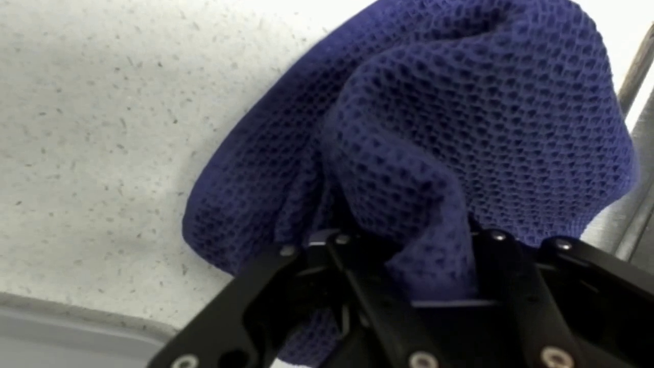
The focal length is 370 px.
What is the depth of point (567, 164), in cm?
14.4
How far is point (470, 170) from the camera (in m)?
0.143
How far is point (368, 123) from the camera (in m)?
0.122
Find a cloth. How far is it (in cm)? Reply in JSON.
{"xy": [441, 116], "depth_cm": 13.3}
